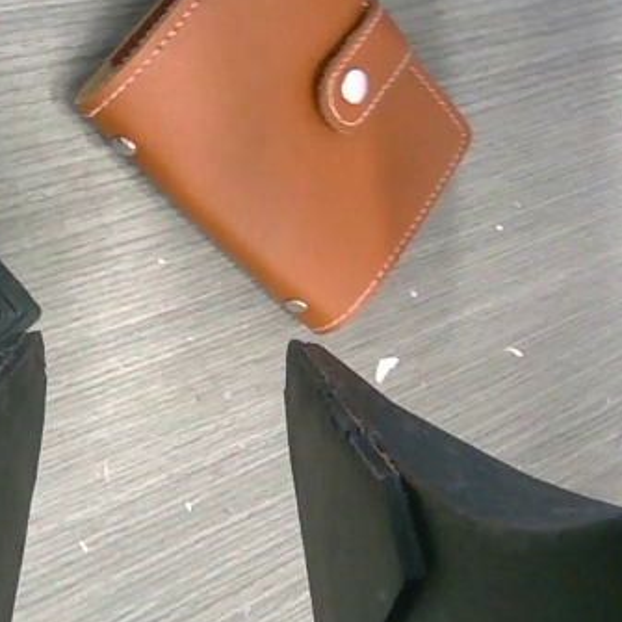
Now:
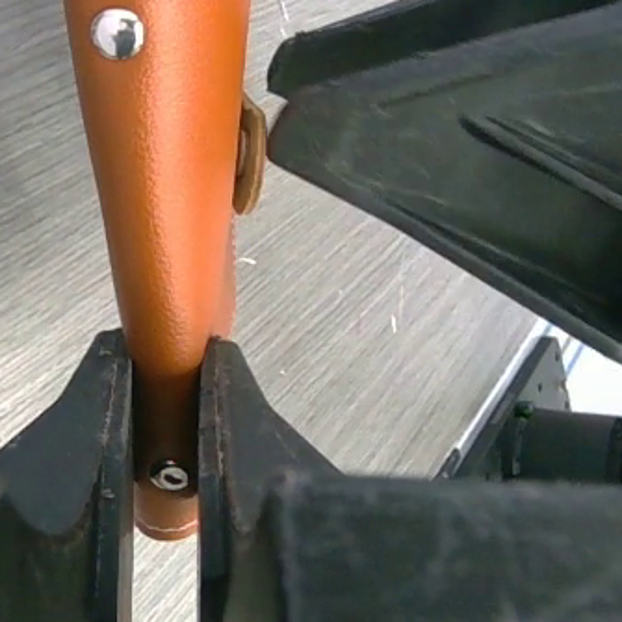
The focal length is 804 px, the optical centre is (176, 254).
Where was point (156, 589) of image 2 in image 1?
out of view
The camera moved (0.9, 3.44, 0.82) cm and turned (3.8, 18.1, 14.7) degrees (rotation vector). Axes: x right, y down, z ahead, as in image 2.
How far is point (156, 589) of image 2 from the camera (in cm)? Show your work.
Same point in image 1: out of view, so can't triangulate
Depth by eye ~ 27.9 cm
